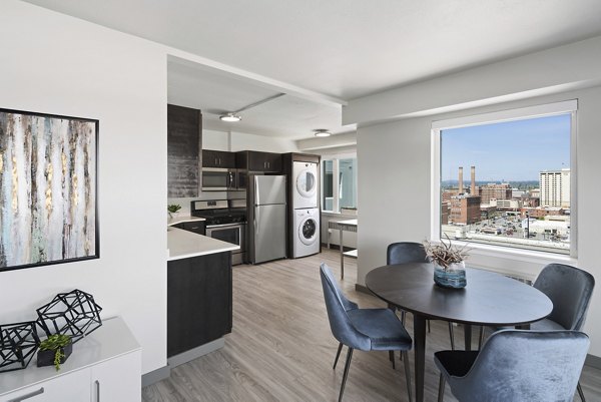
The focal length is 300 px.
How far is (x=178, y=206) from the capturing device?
17.1 ft

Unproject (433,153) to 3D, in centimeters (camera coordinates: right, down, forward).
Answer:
(148, -52, 331)

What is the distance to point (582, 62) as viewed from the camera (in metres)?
2.15

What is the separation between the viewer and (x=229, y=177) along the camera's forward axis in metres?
5.74

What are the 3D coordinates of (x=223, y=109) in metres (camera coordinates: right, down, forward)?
(-1.11, -1.32, 4.31)

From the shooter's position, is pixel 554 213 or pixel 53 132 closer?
pixel 53 132

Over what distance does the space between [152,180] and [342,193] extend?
16.9 ft

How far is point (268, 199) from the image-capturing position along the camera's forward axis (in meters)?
5.64

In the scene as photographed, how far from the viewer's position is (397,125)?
354 cm

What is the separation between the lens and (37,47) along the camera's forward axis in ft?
5.61

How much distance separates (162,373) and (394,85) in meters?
3.31

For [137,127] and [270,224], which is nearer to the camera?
[137,127]

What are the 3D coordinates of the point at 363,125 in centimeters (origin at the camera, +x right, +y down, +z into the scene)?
(79, -95, 377)

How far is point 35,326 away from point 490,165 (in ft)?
12.6

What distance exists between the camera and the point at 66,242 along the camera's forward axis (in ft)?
5.95

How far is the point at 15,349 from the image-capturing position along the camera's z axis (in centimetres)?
145

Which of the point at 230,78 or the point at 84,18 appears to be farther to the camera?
the point at 230,78

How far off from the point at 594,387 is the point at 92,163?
3742 millimetres

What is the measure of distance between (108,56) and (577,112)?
3538 mm

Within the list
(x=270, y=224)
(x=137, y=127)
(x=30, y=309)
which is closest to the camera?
(x=30, y=309)

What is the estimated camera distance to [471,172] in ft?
10.5

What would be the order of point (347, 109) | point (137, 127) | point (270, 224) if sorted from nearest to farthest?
point (137, 127)
point (347, 109)
point (270, 224)

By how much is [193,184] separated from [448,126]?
8.72 feet
